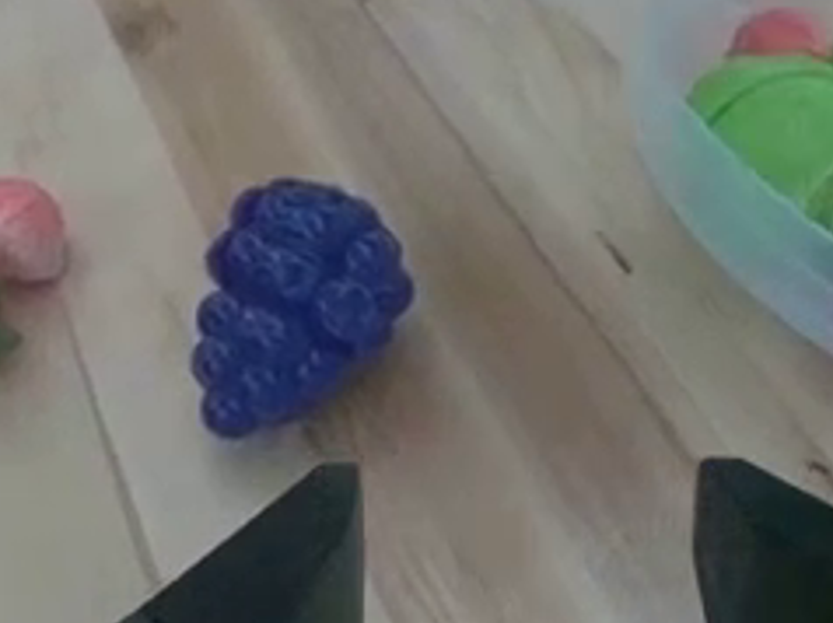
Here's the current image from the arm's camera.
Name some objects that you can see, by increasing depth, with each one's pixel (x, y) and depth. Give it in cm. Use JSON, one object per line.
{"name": "purple toy grapes", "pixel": [309, 281], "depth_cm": 25.5}
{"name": "pink toy fruit", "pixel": [771, 29], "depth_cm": 29.6}

